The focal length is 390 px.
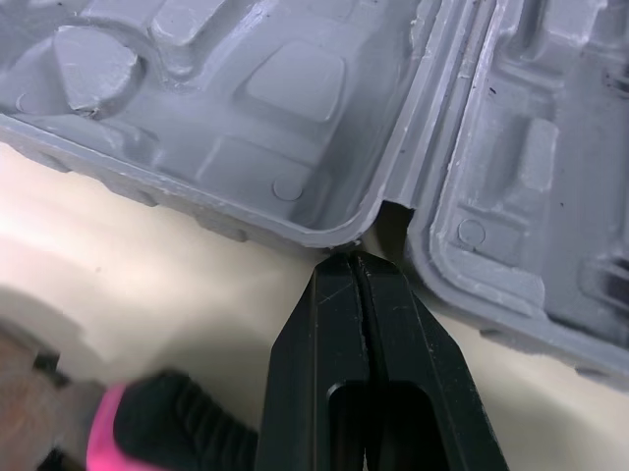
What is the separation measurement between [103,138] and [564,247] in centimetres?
12.1

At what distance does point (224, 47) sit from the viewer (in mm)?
116

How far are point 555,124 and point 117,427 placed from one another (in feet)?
0.440

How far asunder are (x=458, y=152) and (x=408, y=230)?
0.080 feet

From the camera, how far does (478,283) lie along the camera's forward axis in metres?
0.079

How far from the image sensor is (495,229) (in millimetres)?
95

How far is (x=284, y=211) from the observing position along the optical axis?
0.326ft

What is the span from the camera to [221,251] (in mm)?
99

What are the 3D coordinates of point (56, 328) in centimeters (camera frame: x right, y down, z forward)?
(-6.3, 2.3, 9.3)

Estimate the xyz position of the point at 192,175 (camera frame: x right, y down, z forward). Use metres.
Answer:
(-0.032, -0.016, 0.102)

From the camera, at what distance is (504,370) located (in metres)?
0.091

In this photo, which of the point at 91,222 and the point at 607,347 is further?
the point at 91,222

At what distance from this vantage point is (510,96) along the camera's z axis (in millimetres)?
113

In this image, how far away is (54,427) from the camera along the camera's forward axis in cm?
7.3

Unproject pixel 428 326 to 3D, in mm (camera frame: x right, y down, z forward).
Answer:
(20, 16, 66)

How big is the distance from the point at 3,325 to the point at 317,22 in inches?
4.84

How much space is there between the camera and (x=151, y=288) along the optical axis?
9.7 centimetres

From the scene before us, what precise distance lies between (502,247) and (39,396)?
0.107 metres

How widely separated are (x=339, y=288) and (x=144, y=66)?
87mm

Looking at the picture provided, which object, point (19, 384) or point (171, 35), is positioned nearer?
point (19, 384)
